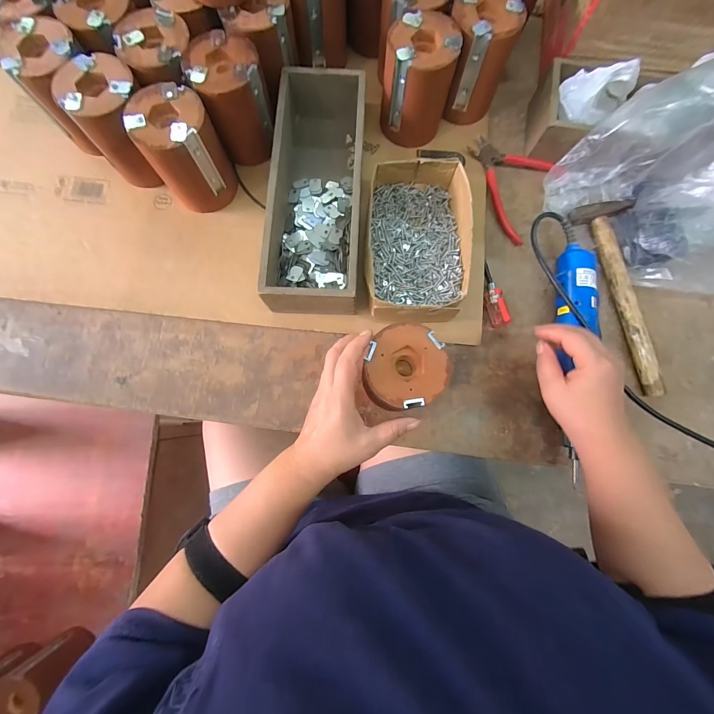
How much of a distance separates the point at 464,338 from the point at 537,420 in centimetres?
12.6

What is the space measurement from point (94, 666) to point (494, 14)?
667mm

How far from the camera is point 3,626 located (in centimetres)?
53.4

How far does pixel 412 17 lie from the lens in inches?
13.70

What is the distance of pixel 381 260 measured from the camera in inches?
14.78

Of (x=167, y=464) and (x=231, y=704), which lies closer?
(x=231, y=704)

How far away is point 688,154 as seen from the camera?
1.123ft

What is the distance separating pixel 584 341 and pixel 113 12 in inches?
23.23

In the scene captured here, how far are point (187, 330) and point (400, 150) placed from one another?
0.362 m

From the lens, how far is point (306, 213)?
40.0 centimetres

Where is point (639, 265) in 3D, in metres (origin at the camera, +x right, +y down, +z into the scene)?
(0.345, -0.111, 0.396)

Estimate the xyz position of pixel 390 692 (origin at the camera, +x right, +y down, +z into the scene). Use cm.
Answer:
(1.3, 12.9, 12.5)

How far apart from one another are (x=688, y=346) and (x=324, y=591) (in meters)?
0.503

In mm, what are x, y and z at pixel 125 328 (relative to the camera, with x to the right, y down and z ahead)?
(-284, -35, 398)

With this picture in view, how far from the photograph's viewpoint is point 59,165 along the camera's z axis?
420mm

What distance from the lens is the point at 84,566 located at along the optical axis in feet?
1.808

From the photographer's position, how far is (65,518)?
1.875 feet

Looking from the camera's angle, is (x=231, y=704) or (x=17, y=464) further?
(x=17, y=464)

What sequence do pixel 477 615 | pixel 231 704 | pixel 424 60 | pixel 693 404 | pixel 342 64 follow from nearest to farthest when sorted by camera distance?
pixel 231 704 < pixel 477 615 < pixel 424 60 < pixel 693 404 < pixel 342 64

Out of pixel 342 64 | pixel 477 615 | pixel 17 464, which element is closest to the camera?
pixel 477 615

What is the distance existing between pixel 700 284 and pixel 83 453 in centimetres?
96.8

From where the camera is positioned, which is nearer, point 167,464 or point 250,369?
point 250,369

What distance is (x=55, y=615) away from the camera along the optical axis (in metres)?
0.543
